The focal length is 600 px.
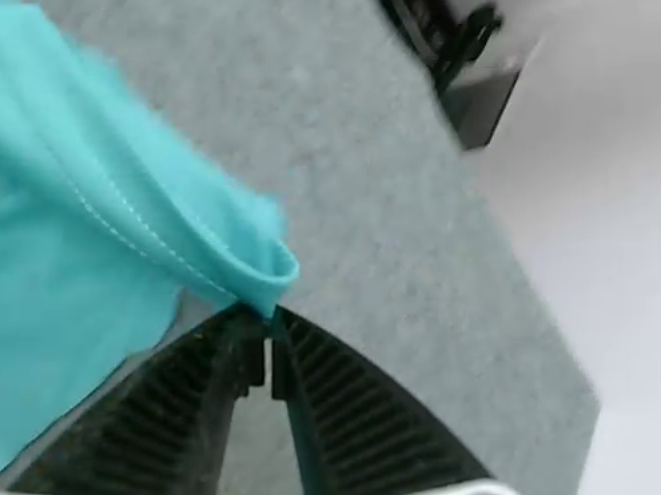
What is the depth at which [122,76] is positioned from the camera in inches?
11.67

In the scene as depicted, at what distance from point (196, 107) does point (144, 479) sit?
0.880 ft

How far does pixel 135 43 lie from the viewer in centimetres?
30.3

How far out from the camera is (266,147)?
0.35 m

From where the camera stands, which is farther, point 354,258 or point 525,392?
point 525,392

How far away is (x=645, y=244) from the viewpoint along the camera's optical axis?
0.74 metres

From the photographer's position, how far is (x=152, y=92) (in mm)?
307

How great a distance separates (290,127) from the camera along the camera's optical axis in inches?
14.51

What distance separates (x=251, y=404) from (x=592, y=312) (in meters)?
0.54

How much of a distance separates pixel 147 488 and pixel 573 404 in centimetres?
55.4

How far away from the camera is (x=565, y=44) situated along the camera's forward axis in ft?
3.39

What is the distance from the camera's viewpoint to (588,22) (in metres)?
1.02

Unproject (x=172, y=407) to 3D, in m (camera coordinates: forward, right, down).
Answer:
(0.098, -0.025, 0.026)

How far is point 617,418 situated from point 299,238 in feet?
1.51

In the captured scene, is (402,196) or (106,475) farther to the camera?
(402,196)

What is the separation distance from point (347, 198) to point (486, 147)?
0.69 metres

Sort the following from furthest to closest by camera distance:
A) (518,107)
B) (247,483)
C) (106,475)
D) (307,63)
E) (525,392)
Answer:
(518,107) → (525,392) → (307,63) → (247,483) → (106,475)

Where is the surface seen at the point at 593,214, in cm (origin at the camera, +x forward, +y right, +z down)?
(81.4, 34.7, -4.4)

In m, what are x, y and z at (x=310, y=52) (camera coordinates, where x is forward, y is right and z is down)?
(0.387, -0.013, -0.126)

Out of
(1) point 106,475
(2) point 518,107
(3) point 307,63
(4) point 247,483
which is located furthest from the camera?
(2) point 518,107

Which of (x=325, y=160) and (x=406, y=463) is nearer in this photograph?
(x=406, y=463)

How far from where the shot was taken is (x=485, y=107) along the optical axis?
1102 mm

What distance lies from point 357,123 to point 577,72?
2.332ft
